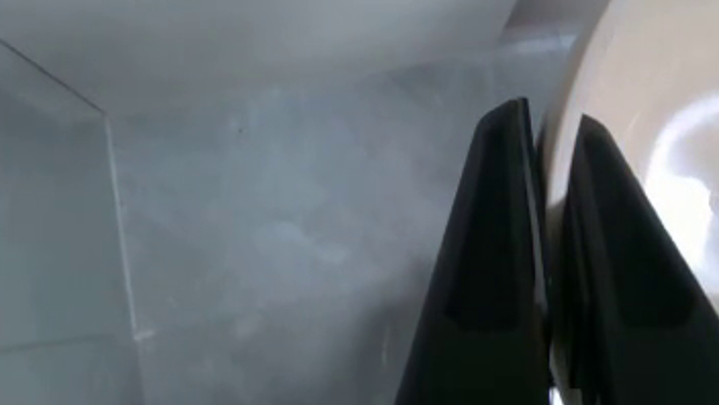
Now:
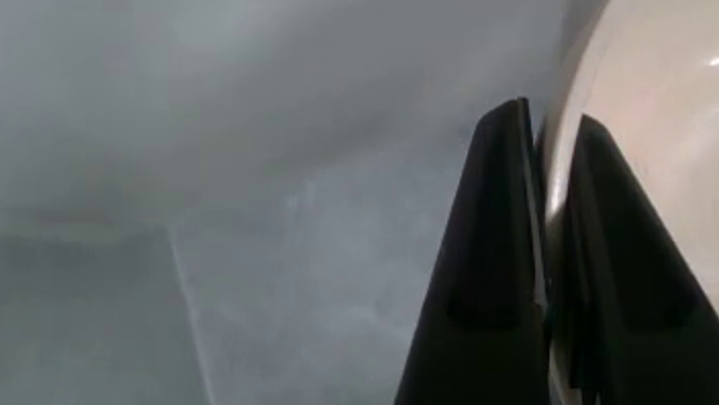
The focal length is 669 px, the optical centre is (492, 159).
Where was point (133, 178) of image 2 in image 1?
[122, 56]
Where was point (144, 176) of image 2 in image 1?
[131, 57]
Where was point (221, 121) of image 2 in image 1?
[225, 15]
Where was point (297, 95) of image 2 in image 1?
[297, 4]
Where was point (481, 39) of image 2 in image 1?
out of view
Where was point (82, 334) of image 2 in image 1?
[39, 198]
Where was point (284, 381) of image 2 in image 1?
[205, 284]
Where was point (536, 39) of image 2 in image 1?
out of view
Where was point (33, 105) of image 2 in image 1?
out of view
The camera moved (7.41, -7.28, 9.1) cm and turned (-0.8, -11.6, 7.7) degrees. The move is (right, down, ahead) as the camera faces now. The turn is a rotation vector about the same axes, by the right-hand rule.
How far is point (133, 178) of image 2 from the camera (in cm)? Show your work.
Same point in image 1: (122, 56)
Lens distortion: small
Corrected for the turn = (122, 56) rotated by (0.8, 11.6, -7.7) degrees = (272, 93)
Parallax in x = 272 - 133 = 139 px
Pixels from centre = 272 - 492 = -220 px
Depth = (focal length × move right - pixels from centre × move ahead) / parallax = (669 × 7.41 - (-220) × 9.1) / 139 = (4957.29 - (-2002)) / 139 = 6959.29 / 139 = 50.1 cm
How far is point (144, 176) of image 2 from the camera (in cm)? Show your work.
Same point in image 1: (131, 57)
Lens distortion: small
Corrected for the turn = (131, 57) rotated by (0.8, 11.6, -7.7) degrees = (280, 93)
Parallax in x = 280 - 144 = 136 px
Pixels from centre = 280 - 492 = -212 px
Depth = (focal length × move right - pixels from centre × move ahead) / parallax = (669 × 7.41 - (-212) × 9.1) / 136 = (4957.29 - (-1929.2)) / 136 = 6886.49 / 136 = 50.6 cm
